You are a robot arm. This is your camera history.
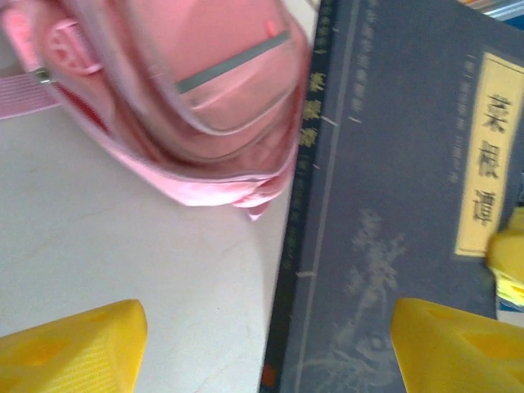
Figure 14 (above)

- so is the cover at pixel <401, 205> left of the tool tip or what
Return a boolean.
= false
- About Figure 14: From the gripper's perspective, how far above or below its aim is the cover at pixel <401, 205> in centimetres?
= up: 1.3
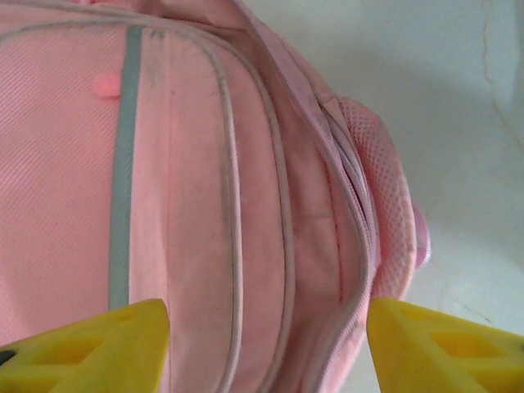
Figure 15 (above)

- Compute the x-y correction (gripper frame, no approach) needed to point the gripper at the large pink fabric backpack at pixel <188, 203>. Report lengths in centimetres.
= left: 3.8 / up: 0.0
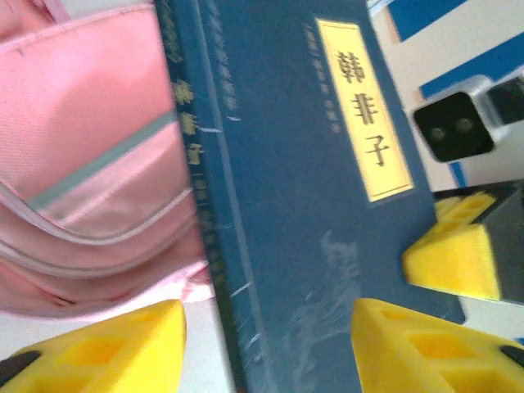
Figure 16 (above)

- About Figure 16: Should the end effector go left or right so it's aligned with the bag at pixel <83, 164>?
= left
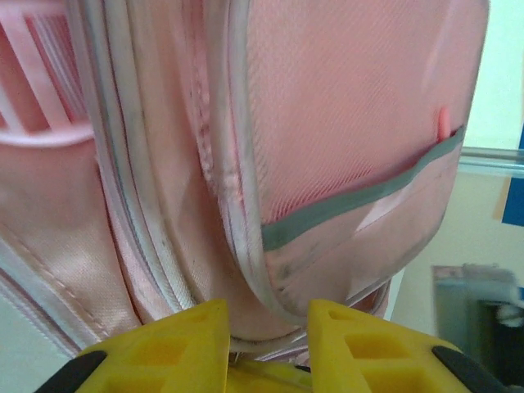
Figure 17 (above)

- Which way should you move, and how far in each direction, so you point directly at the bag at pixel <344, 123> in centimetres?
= right: 2.8 / up: 4.5
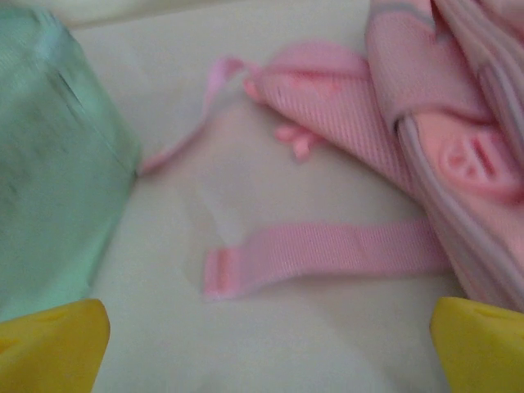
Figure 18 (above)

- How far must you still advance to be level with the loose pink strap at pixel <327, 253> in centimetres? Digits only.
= 5.4
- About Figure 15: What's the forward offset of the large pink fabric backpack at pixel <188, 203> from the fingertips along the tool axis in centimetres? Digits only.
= 7.0
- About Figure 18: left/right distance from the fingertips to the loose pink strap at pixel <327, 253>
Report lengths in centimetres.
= right: 2.8
